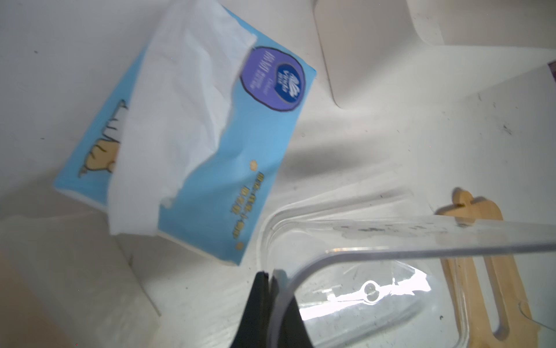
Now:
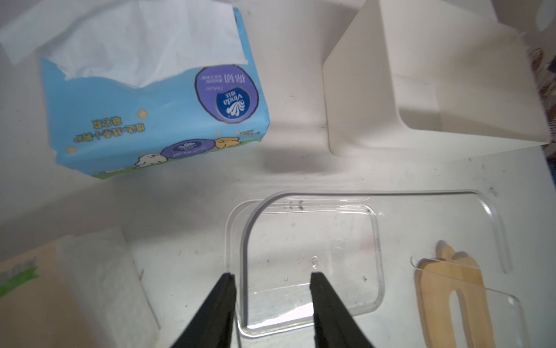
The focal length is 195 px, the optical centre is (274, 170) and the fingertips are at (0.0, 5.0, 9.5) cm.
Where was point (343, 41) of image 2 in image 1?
out of view
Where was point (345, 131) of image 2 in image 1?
[350, 75]
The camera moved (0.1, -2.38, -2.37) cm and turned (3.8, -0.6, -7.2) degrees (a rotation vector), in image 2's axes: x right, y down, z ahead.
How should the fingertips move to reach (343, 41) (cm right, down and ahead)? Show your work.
Match in image 1: out of view, so can't triangulate
Depth: about 20.5 cm
Right of the camera: about 7.2 cm
Down from the camera: about -12.7 cm
From the fingertips = (right, down, depth) - fingertips = (7.2, -12.7, 20.5) - (0.0, 5.0, 9.5) = (7.2, -17.7, 11.0) cm
Between the fingers? no
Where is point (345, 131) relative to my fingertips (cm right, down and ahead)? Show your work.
Match in image 1: (350, 75)
Lens distortion: small
Corrected for the turn = (350, 75) rotated by (-3.8, 0.6, 7.2) degrees = (360, 100)
Parallax in y = 100 - 131 = -31 px
Pixels from centre = 100 - 170 = -70 px
Depth = (focal length * move down - pixels from centre * move ahead) / parallax = (195 * (-2.38) - (-70) * (-2.37)) / (-31) = (-464.1 - 165.9) / (-31) = -630 / (-31) = 20.3 cm
Right of the camera: about 7.3 cm
Down from the camera: about -3.8 cm
From the fingertips = (right, down, depth) - fingertips = (7.3, -3.8, 20.3) - (0.0, 5.0, 9.5) = (7.3, -8.8, 10.8) cm
Between the fingers? no
